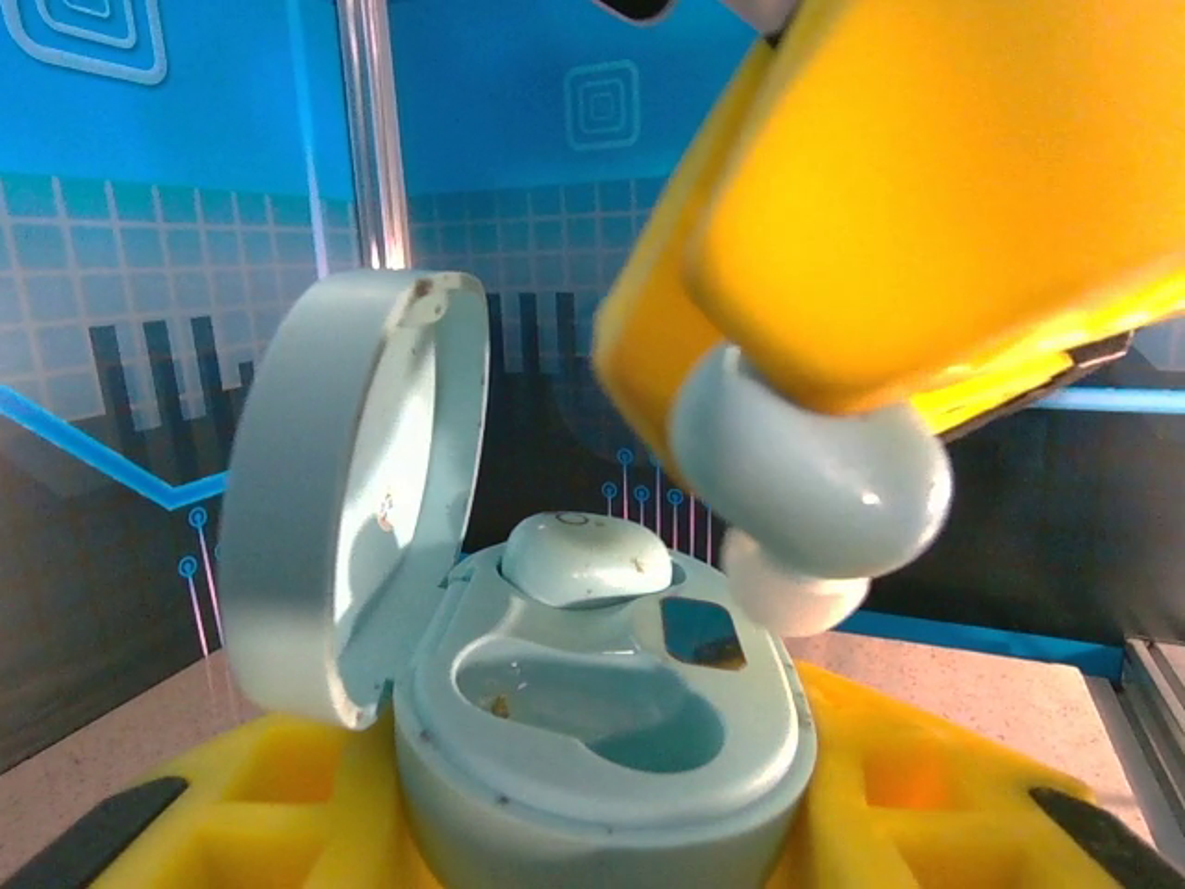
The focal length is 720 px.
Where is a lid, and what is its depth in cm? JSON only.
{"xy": [323, 508], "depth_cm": 5.2}
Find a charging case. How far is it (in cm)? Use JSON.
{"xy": [611, 739], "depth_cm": 6.5}
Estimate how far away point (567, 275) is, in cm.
74.0
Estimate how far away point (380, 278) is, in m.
0.063
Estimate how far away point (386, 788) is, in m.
0.060
